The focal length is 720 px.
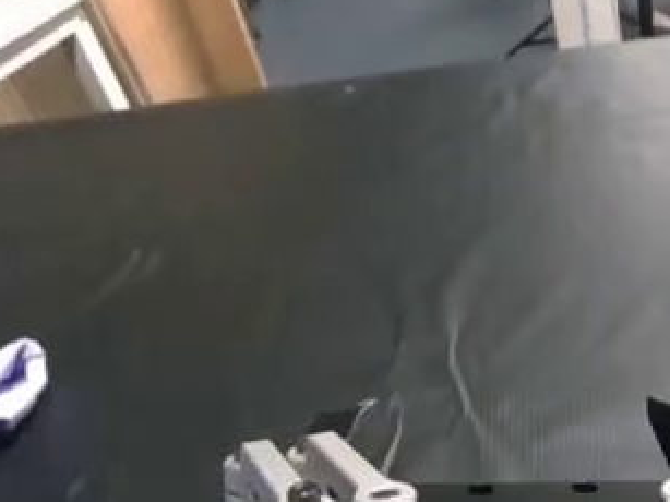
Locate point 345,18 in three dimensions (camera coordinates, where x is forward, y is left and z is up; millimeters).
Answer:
(3401, -60, 1085)

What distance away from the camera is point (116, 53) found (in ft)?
7.052

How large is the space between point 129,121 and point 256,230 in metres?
0.269

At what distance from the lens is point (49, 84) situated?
2350 mm

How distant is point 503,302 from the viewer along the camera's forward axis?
338 millimetres

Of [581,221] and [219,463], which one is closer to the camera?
[219,463]

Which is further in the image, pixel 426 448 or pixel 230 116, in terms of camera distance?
pixel 230 116

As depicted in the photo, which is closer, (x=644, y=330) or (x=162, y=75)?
(x=644, y=330)

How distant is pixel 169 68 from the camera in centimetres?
241.7

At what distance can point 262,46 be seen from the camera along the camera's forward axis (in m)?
3.394

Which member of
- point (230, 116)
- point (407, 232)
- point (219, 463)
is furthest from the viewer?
point (230, 116)

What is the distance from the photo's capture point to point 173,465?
1.065 feet

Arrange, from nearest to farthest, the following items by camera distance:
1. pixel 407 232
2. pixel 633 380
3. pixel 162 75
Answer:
1. pixel 633 380
2. pixel 407 232
3. pixel 162 75

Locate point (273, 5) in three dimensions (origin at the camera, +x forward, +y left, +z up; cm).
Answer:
(392.8, 30.7, 130.0)

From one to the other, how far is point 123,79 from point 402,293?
1.985m

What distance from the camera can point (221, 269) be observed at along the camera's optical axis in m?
0.438

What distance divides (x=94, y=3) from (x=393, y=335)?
6.536 feet

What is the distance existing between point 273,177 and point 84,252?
129mm

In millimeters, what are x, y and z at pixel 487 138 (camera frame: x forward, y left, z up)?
(468, -101, 75)

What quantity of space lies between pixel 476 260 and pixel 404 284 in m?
0.039

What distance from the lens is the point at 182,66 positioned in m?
2.488

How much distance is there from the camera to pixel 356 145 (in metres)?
0.513

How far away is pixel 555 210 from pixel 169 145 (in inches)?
13.39
